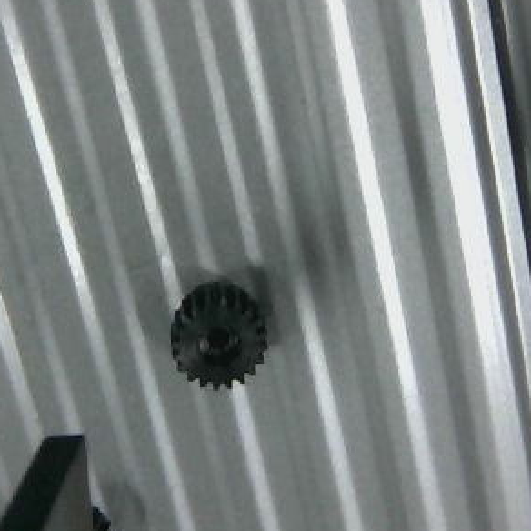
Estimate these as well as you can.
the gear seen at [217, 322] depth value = 19 centimetres
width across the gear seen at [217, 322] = 2 centimetres
